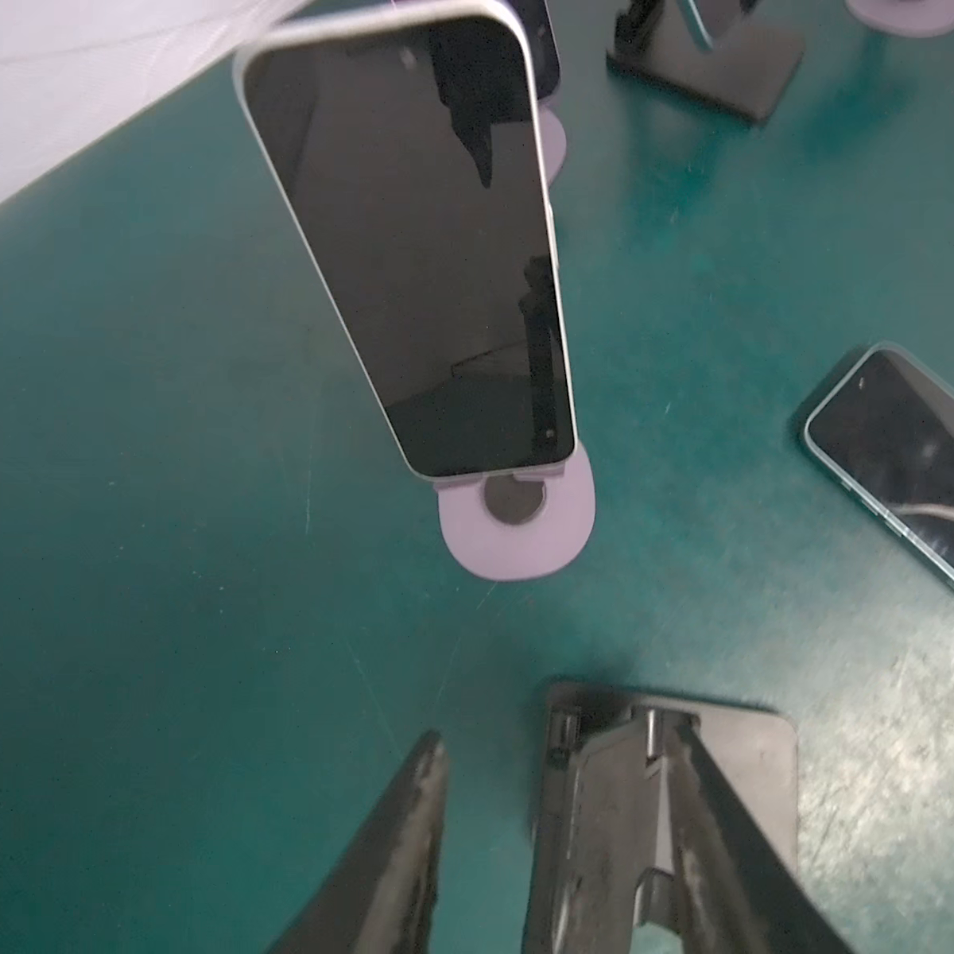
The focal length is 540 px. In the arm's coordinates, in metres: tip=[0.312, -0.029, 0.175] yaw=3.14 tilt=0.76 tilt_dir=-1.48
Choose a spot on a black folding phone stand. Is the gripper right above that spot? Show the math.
Black folding phone stand: at (714, 773)
Spot straight below the gripper: (580, 682)
Error right in the image ~ 0.025 m
Error up in the image ~ 0.003 m
Image right, in the arm's axes = (cos(yaw), sin(yaw)) = (cos(3.14), sin(3.14)) = (-1.000, 0.002)
Image up, in the arm's axes = (-sin(yaw), cos(yaw)) = (-0.002, -1.000)
Move = error right * image right + error up * image up = 0.025 * (-1.000, 0.002) + 0.003 * (-0.002, -1.000) = (-0.025, -0.003) m
Target = tip + move = (0.312, -0.029) + (-0.025, -0.003) = (0.287, -0.032) m
Distance to move = sqrt((-0.025)**2 + (-0.003)**2) = 0.025 m
Lined up (within 0.02 m)? 0.025 >= 0.02, so no
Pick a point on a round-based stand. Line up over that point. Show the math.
Round-based stand: at (523, 544)
Spot straight below the gripper: (580, 682)
Error right in the image ~ -0.029 m
Error up in the image ~ 0.062 m
Image right, in the arm's axes = (cos(yaw), sin(yaw)) = (cos(3.14), sin(3.14)) = (-1.000, 0.002)
Image up, in the arm's axes = (-sin(yaw), cos(yaw)) = (-0.002, -1.000)
Move = error right * image right + error up * image up = -0.029 * (-1.000, 0.002) + 0.062 * (-0.002, -1.000) = (0.029, -0.062) m
Target = tip + move = (0.312, -0.029) + (0.029, -0.062) = (0.341, -0.091) m
Distance to move = sqrt(0.029**2 + (-0.062)**2) = 0.068 m
Lined up already (within 0.02 m)? 0.068 >= 0.02, so no
